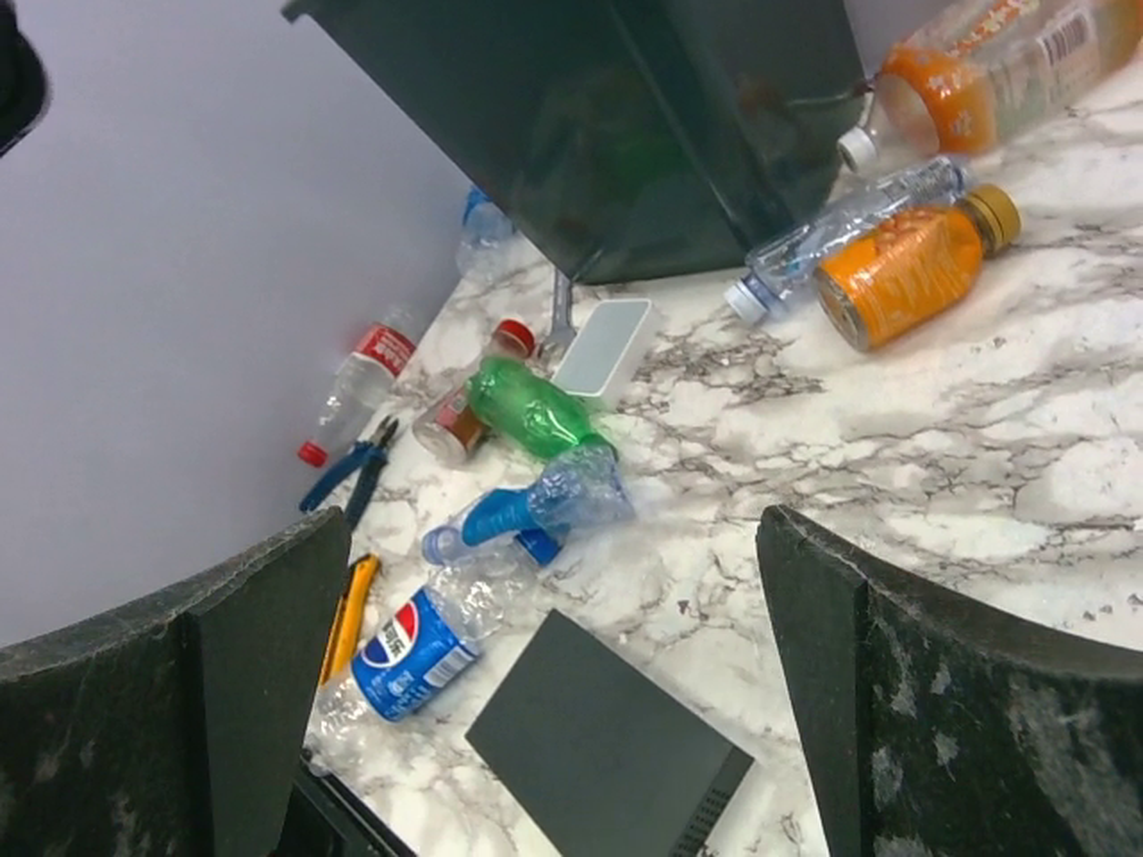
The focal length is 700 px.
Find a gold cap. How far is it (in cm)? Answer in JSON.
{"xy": [997, 215], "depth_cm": 41.3}
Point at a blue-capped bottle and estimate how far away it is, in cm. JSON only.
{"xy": [431, 641], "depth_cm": 49.0}
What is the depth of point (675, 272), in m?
0.621
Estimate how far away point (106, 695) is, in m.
0.075
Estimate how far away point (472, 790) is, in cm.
44.9
